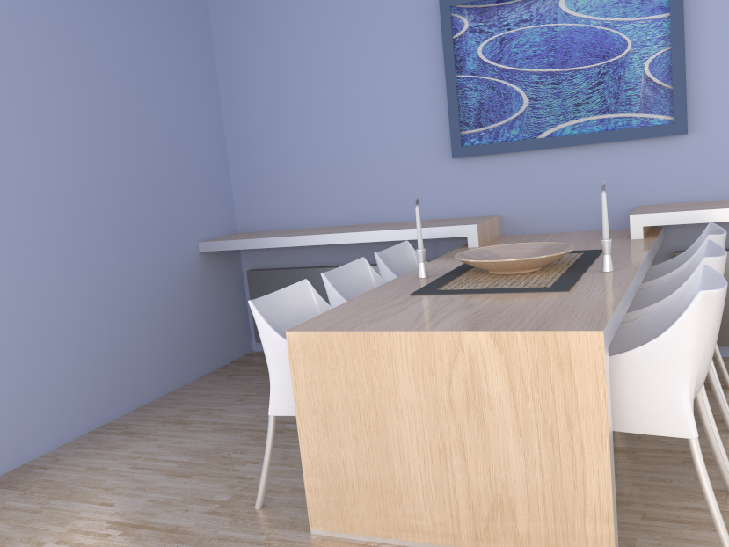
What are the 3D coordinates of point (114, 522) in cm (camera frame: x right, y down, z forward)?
(-94, 94, 290)

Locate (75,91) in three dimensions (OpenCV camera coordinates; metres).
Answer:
(-1.50, -0.94, 4.03)

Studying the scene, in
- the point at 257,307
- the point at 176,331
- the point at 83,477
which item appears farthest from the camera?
the point at 176,331

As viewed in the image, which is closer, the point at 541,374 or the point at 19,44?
the point at 541,374

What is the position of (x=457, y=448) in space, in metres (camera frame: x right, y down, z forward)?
(0.28, 0.54, 2.38)

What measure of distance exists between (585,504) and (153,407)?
2.79m

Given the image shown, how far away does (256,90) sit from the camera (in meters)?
5.10

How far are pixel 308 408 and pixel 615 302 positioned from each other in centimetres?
104

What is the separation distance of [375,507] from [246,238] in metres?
2.60

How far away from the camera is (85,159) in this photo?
4082 millimetres

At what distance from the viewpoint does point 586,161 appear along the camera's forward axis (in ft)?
14.2

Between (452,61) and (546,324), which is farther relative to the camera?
(452,61)

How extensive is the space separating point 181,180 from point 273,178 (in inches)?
25.2

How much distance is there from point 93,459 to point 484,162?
2665 mm

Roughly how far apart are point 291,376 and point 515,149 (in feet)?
7.78

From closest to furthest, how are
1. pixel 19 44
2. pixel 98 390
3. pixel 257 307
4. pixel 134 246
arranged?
1. pixel 257 307
2. pixel 19 44
3. pixel 98 390
4. pixel 134 246

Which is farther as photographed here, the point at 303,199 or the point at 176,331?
the point at 303,199

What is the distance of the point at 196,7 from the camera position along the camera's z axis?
5.02 meters

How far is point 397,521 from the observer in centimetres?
251

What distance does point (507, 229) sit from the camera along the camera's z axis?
4582 mm

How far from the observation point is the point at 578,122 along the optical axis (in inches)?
167

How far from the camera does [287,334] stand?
2.56 m

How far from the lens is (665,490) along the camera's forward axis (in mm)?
2735
